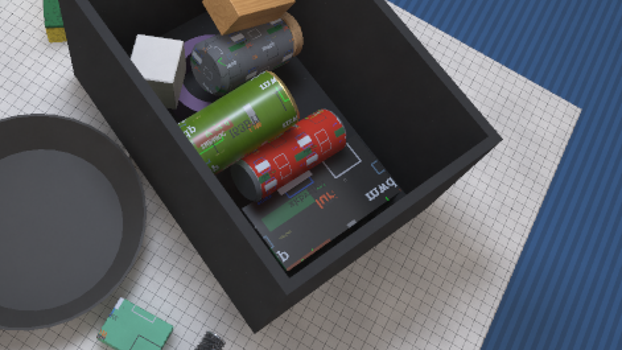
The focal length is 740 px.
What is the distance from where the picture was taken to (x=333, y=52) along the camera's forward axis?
865 mm

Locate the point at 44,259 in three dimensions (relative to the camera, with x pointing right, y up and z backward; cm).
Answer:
(-29.3, -9.3, -80.0)

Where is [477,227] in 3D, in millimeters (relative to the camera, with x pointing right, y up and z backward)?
(203, -64, -919)

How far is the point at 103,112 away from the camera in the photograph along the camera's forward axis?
0.859 metres

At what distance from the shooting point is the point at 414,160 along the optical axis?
851 millimetres

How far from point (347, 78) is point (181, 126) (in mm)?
223

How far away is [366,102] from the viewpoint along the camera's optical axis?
0.867 meters

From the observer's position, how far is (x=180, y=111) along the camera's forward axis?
87.0cm

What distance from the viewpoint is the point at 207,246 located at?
2.543 ft

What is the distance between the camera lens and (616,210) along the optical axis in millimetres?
1955

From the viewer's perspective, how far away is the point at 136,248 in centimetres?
78.5

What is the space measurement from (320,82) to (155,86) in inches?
9.10
